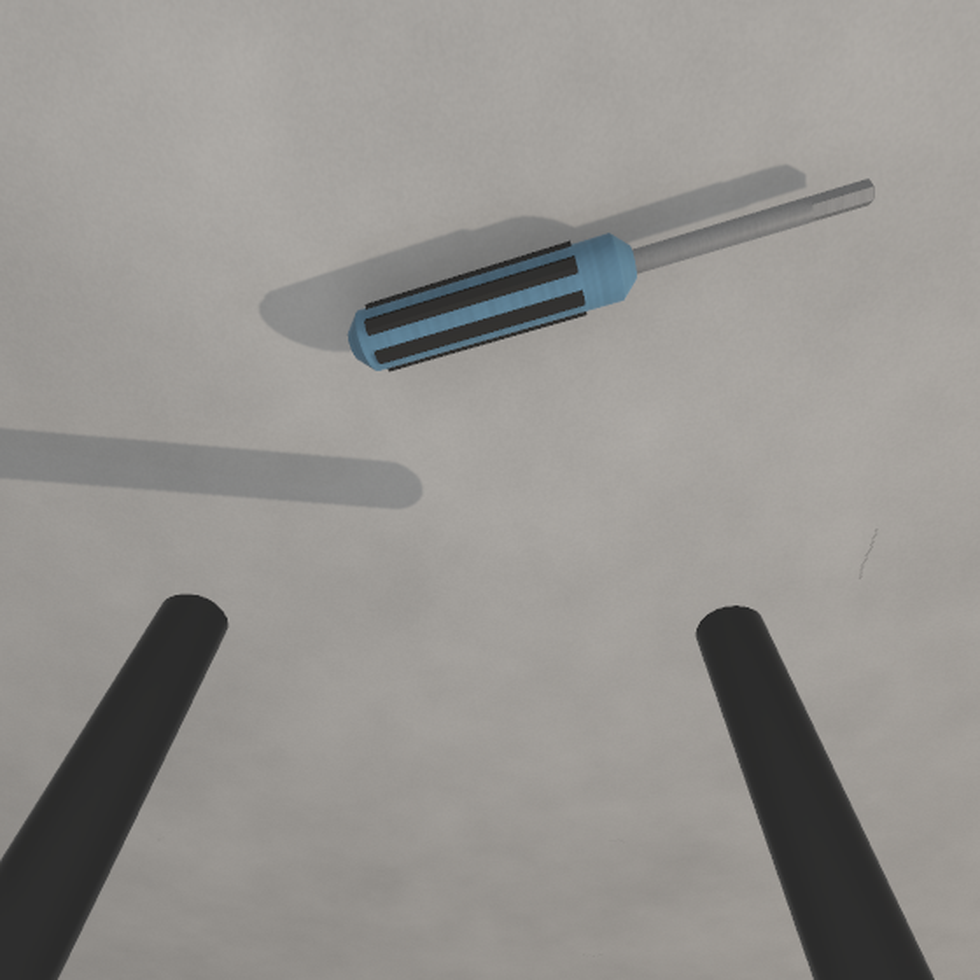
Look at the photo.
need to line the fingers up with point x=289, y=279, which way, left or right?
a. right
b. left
b
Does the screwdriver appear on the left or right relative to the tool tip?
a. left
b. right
b
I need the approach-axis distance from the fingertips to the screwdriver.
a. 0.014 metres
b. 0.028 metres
b
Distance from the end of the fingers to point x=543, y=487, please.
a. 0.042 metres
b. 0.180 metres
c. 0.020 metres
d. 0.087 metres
a
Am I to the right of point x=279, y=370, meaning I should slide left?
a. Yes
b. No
a
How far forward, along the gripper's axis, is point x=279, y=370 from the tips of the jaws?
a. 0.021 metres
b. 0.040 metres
b
